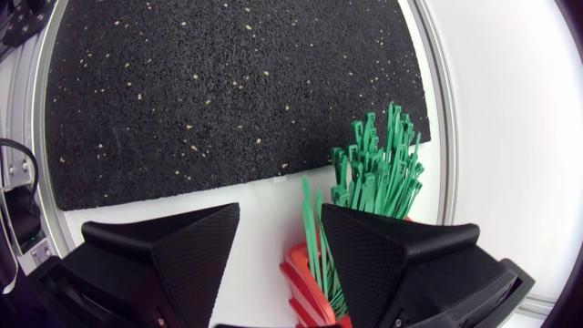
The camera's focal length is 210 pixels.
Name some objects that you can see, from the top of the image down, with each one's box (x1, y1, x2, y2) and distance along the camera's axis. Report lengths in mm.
black speckled rubber mat: [46, 0, 430, 210]; 164 mm
green cable tie: [363, 113, 375, 151]; 160 mm
green cable tie: [351, 120, 363, 150]; 143 mm
green cable tie: [369, 136, 379, 153]; 153 mm
green cable tie: [347, 145, 358, 162]; 153 mm
green cable tie: [372, 149, 384, 171]; 149 mm
green cable tie: [350, 162, 363, 210]; 146 mm
green cable tie: [374, 168, 388, 214]; 143 mm
green cable tie: [359, 173, 374, 211]; 160 mm
green cable tie: [365, 173, 376, 212]; 161 mm
red plastic bin: [280, 242, 352, 328]; 155 mm

